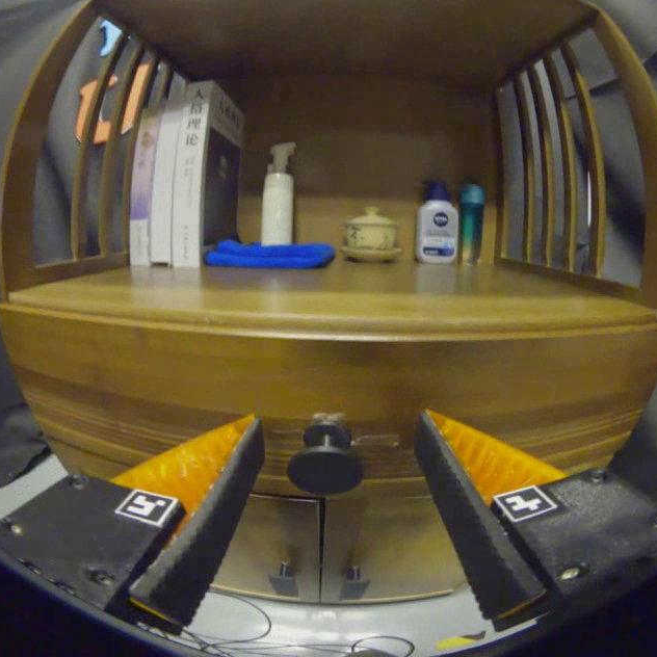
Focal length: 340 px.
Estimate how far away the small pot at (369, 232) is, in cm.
44.7
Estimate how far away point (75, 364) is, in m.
0.167
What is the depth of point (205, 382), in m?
0.167
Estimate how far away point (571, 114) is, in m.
0.265
